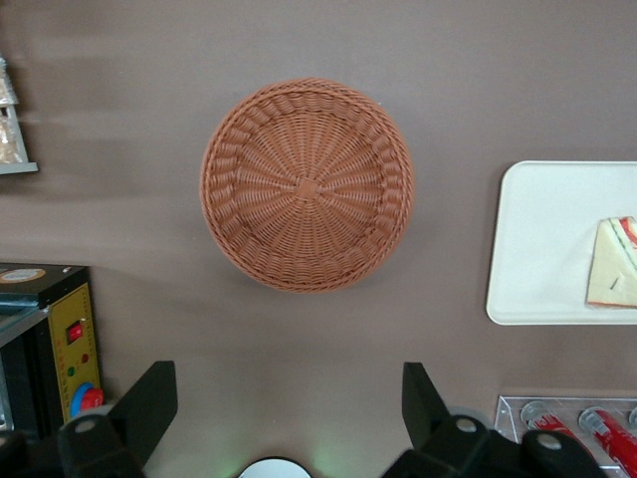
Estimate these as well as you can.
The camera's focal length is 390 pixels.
**What is the current distance between the fingertips and the basket at <306, 188>, in centimeters?**
Around 42.7 cm

